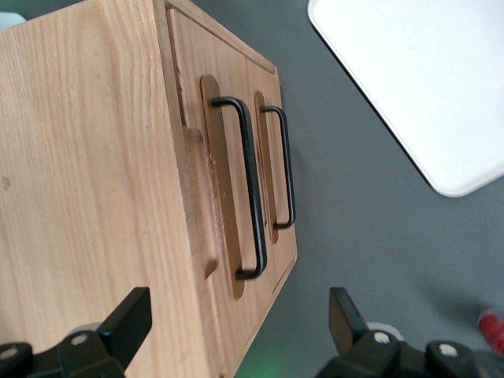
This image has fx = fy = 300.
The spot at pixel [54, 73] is 339 millimetres above the tabletop.
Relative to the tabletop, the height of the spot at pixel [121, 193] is 343 millimetres.
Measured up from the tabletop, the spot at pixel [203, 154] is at 310 millimetres.
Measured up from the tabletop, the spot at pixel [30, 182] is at 340 millimetres.
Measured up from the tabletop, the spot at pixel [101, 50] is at 341 millimetres.
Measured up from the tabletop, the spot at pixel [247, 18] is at 0 millimetres.
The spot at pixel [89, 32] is 340 millimetres above the tabletop.
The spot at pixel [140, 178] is 344 millimetres above the tabletop.
